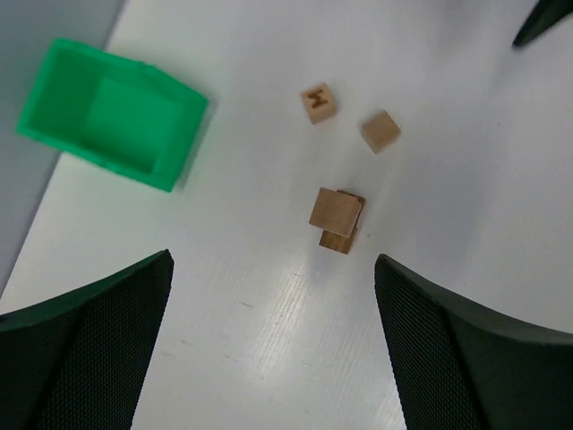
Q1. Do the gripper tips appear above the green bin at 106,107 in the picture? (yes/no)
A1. No.

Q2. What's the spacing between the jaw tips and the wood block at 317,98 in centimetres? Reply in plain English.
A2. The separation between the fingertips and the wood block at 317,98 measures 28.3 cm.

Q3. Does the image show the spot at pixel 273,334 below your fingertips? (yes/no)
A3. Yes.

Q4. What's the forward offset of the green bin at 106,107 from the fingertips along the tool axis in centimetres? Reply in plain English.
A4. Only counting the approach direction, the green bin at 106,107 is forward of the fingertip plane by 32.0 cm.

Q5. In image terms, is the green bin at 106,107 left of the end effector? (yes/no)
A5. yes

